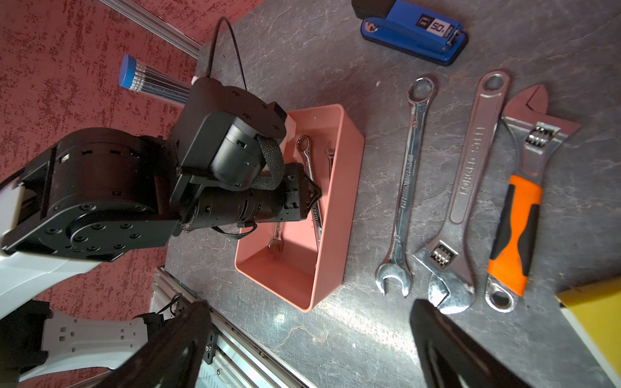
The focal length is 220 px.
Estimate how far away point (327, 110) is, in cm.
27.5
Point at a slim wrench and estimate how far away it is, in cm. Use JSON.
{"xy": [305, 139], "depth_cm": 38.4}
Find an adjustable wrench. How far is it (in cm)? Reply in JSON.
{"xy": [443, 256], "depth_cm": 24.0}
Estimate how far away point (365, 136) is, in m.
0.326
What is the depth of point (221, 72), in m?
0.631
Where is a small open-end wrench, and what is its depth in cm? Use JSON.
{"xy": [393, 267], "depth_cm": 27.3}
